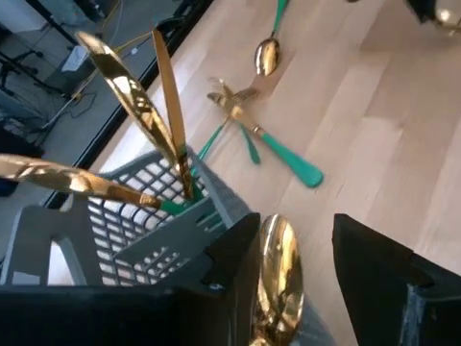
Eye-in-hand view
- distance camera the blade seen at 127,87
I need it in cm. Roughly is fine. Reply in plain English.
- The depth of the blade seen at 127,87 is 23 centimetres.
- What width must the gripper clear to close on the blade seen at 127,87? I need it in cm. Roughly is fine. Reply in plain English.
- The blade seen at 127,87 measures 2 centimetres across.
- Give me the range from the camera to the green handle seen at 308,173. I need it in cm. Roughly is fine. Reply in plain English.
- From where the picture was taken, the green handle seen at 308,173 is about 34 centimetres away.
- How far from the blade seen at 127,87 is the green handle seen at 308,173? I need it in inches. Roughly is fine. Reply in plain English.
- Between the green handle seen at 308,173 and the blade seen at 127,87, the distance is 8 inches.
